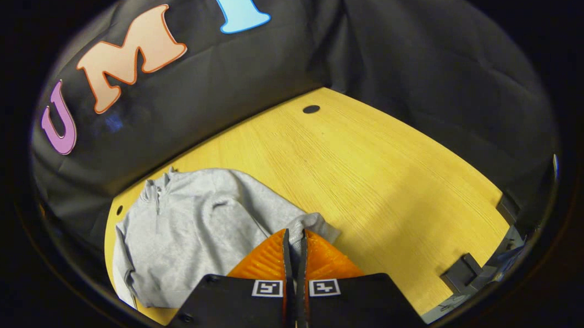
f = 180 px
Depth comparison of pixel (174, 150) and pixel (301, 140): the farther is pixel (174, 150).
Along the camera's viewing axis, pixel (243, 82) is 20.2 inches out.
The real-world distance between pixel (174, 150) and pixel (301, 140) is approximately 18.9 inches.
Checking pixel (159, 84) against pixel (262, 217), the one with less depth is pixel (262, 217).
